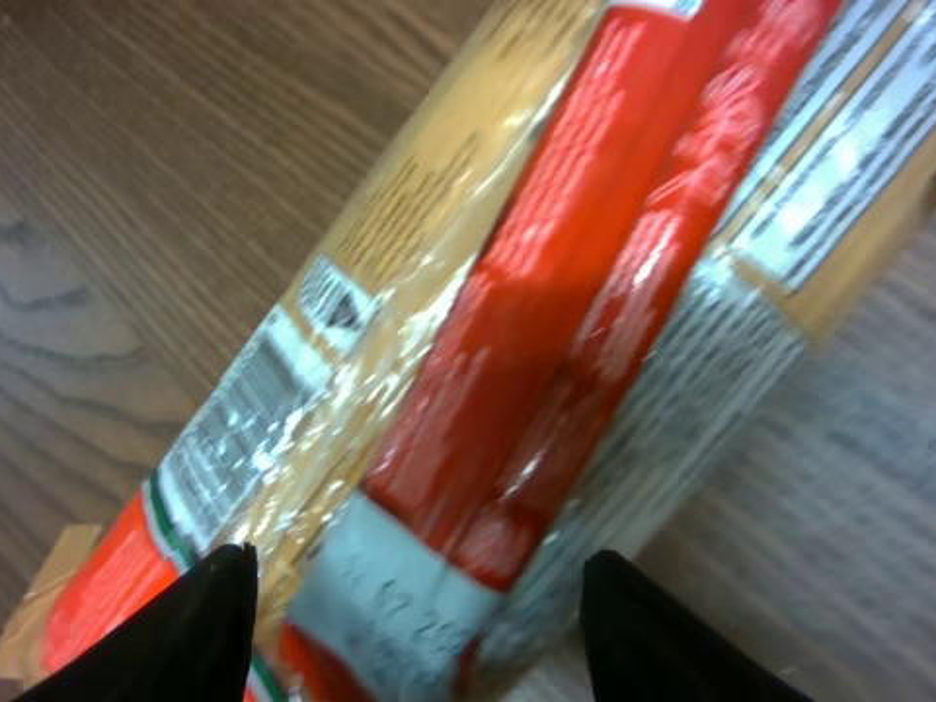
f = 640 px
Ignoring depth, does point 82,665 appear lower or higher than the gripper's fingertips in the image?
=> Lower.
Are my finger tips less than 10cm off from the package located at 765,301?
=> Yes.
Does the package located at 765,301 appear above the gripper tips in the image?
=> Yes.
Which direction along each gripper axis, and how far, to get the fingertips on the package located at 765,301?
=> Right 5.0cm; up 3.9cm; forward 1.5cm.
